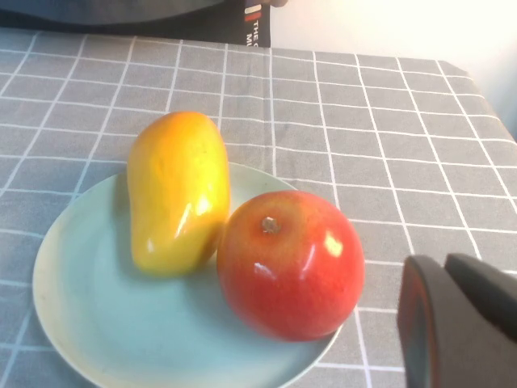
Estimate the actual length of the mango. In cm, please. Around 10.6cm
open gripper how much for the mango? In cm, please. Around 6.3cm
Width across the apple, please. In cm, please. Around 7.9cm
What's the spatial distance between the apple near x=290, y=263 and the pale plate near x=97, y=323? In cm, please. Around 11.7cm
